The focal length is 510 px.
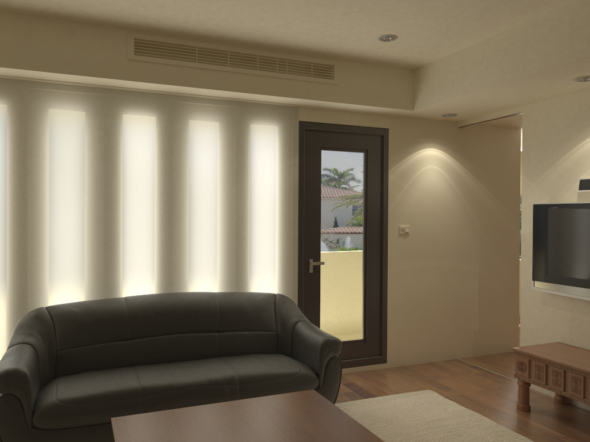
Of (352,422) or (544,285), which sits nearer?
(352,422)

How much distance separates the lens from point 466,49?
4320 millimetres

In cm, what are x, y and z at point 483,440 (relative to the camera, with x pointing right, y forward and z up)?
(132, 356, -153)

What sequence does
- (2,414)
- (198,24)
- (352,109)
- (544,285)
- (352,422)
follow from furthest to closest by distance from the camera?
(352,109) > (544,285) > (198,24) > (2,414) > (352,422)

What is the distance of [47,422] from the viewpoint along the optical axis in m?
3.07

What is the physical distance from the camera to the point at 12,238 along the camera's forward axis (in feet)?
12.8

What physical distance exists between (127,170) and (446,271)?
3.46 m

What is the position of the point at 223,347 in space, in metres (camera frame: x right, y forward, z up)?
(-0.57, 4.09, -1.02)

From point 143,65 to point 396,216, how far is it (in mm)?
2830

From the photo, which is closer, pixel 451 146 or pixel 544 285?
pixel 544 285

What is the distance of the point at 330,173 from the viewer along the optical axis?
5.04 metres

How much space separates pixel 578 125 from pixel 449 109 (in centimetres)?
115

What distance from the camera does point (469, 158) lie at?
5.66 meters

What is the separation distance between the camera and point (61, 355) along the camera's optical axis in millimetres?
3642

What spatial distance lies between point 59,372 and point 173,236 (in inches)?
53.6

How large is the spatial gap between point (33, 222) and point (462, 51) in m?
3.77

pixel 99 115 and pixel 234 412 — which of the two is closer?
pixel 234 412

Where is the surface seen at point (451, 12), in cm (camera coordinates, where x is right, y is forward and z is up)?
(110, 359, 147)

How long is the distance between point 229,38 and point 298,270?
216 centimetres

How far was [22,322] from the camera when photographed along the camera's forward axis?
3.69 meters

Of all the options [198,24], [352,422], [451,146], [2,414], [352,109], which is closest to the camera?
[352,422]

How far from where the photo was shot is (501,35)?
3962 millimetres

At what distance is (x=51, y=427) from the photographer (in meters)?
3.09
